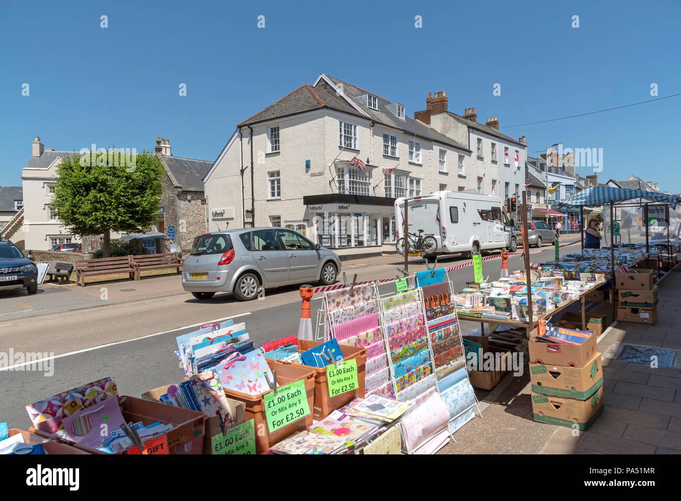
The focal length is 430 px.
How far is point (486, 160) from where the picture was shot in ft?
126

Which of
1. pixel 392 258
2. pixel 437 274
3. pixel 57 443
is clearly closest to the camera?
pixel 57 443

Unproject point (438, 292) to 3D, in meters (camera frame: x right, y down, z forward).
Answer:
(1.04, 0.45, 4.57)

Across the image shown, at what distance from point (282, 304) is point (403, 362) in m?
6.36

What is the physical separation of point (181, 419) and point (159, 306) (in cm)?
908

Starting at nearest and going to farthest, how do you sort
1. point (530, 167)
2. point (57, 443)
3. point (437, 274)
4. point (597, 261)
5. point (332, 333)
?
point (57, 443) → point (332, 333) → point (437, 274) → point (597, 261) → point (530, 167)

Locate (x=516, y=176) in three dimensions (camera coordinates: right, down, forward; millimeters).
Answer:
(17762, -7443, 43562)

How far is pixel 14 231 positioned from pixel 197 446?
5584 cm

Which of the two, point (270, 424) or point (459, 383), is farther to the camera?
point (459, 383)

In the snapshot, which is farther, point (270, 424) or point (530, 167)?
point (530, 167)

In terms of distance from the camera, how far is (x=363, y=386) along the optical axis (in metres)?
3.41

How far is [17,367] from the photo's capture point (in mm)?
5914

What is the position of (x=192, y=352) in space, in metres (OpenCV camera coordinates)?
(-1.02, 0.70, 2.97)

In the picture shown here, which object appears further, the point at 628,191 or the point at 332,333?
the point at 628,191

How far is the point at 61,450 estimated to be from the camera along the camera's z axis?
2066 millimetres

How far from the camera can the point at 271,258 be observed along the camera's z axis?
444 inches

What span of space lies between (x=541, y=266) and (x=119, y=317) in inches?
345

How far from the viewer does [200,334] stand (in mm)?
3170

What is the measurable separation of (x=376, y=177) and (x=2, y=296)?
19160mm

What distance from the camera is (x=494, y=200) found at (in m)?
22.5

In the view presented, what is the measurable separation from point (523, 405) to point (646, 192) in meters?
8.07

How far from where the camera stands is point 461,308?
5.17m

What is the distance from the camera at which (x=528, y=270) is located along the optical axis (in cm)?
441
